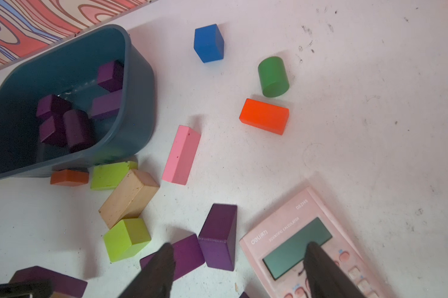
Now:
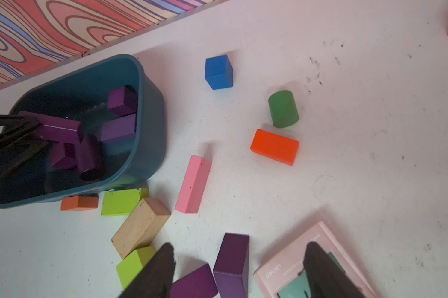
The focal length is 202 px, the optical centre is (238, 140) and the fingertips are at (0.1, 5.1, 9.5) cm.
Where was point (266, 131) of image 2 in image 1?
[255, 100]
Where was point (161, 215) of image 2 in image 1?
[148, 186]
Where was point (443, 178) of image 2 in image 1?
[437, 142]
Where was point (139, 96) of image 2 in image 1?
[125, 65]
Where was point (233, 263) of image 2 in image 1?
[220, 231]
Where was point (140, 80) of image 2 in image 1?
[127, 50]
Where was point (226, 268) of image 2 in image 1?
[211, 236]
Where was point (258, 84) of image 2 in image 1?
[249, 55]
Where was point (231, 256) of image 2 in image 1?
[218, 225]
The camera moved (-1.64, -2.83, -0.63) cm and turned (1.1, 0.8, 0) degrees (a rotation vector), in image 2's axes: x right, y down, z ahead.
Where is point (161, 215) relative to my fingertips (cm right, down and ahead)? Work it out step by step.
Match in image 1: (148, 186)
Lens distortion: small, but non-square pixels can throw off triangulation
Depth by eye ≈ 23.8 cm
Right of the camera ≈ -9.1 cm
Down from the camera ≈ 8.3 cm
Offset = (right, down, depth) - fingertips = (-9.1, 8.3, 23.8) - (0.1, 5.1, 9.5) = (-9.2, 3.2, 14.3) cm
If I closed now, would that point be between the fingertips? no
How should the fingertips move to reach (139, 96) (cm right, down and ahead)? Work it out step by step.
Match in image 1: (125, 65)
Lens distortion: small, but non-square pixels can throw off triangulation
Depth by eye ≈ 23.9 cm
Right of the camera ≈ -11.7 cm
Down from the camera ≈ -4.9 cm
Offset = (right, down, depth) - fingertips = (-11.7, -4.9, 23.9) - (0.1, 5.1, 9.5) = (-11.8, -10.0, 14.4) cm
If I closed now, would that point be between the fingertips? no
